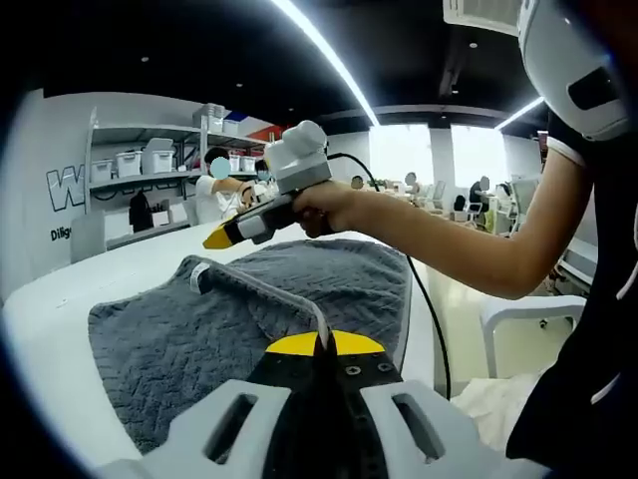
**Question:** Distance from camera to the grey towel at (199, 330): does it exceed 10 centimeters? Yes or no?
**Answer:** yes

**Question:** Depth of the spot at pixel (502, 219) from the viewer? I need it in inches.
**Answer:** around 111.5 inches

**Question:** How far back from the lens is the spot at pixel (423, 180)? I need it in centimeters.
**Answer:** around 496.9 centimeters

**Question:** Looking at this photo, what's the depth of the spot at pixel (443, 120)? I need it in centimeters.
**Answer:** around 434.3 centimeters

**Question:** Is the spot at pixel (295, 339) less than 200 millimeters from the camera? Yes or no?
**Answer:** yes

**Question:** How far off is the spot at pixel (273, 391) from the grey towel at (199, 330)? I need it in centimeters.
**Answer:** around 16.5 centimeters

